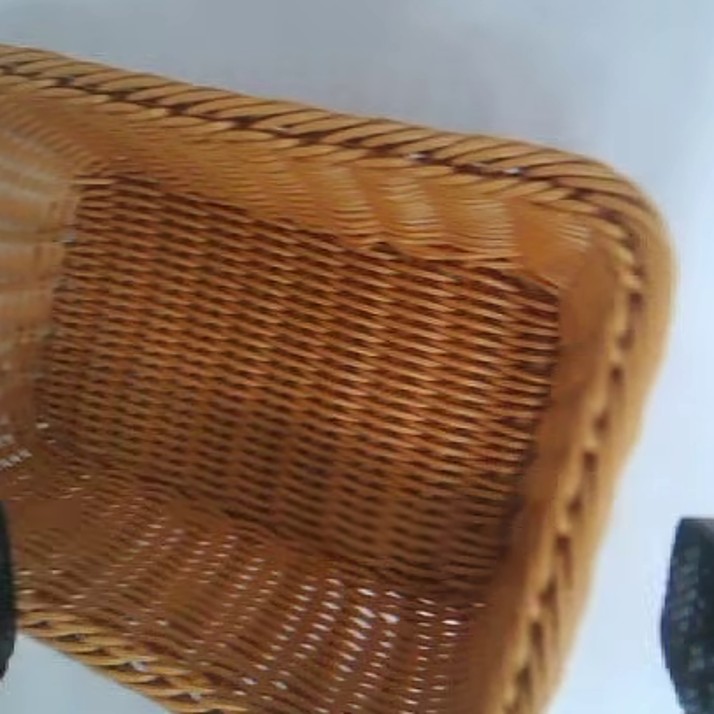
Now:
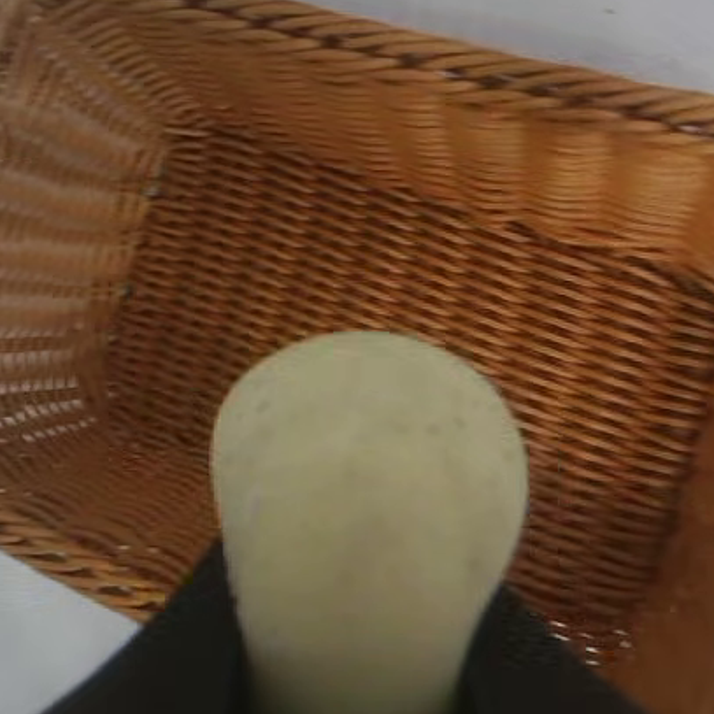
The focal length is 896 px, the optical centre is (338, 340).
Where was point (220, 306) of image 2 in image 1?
[129, 338]
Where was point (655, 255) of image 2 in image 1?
[501, 264]
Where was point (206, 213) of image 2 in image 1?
[113, 254]
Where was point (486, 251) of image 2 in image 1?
[357, 271]
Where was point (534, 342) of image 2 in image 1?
[399, 351]
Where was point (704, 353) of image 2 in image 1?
[544, 349]
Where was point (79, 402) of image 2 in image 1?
[10, 437]
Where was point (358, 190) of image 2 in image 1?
[245, 222]
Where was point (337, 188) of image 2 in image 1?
[227, 222]
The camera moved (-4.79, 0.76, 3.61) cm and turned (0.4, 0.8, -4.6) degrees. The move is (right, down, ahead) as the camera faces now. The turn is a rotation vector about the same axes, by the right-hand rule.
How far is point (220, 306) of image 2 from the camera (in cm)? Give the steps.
Match in image 1: (129, 338)
Lens distortion: small
Without the rotation = (129, 338) rotated by (-0.4, -0.8, 4.6) degrees = (116, 327)
Shift in x = 116 - 220 = -104 px
Pixels from centre = 116 - 338 = -222 px
Depth = (focal length × move right - pixels from centre × move ahead) / shift = (896 × (-4.79) - (-222) × 3.61) / (-104) = (-4291.84 - (-801.42)) / (-104) = -3490.42 / (-104) = 33.6 cm
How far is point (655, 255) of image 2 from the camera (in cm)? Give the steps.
Match in image 1: (501, 264)
Lens distortion: small
Without the rotation = (501, 264) rotated by (-0.4, -0.8, 4.6) degrees = (493, 283)
Shift in x = 493 - 655 = -162 px
Pixels from centre = 493 - 338 = 155 px
Depth = (focal length × move right - pixels from centre × move ahead) / shift = (896 × (-4.79) - 155 × 3.61) / (-162) = (-4291.84 - 559.55) / (-162) = -4851.39 / (-162) = 29.9 cm
